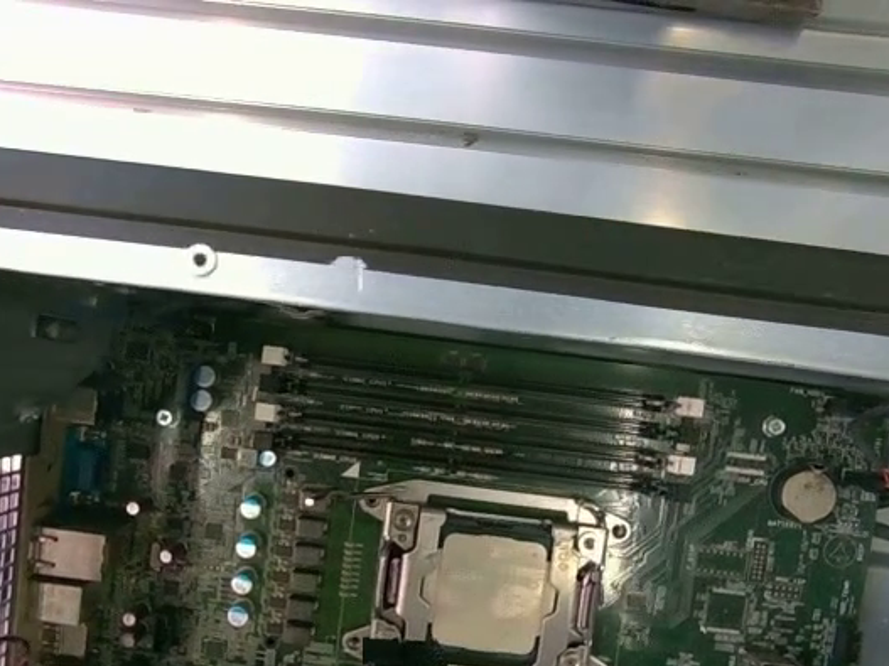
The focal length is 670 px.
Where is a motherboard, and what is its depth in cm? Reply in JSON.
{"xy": [630, 540], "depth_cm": 25.5}
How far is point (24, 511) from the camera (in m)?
0.225
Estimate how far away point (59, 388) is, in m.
0.198
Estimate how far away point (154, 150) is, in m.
0.277
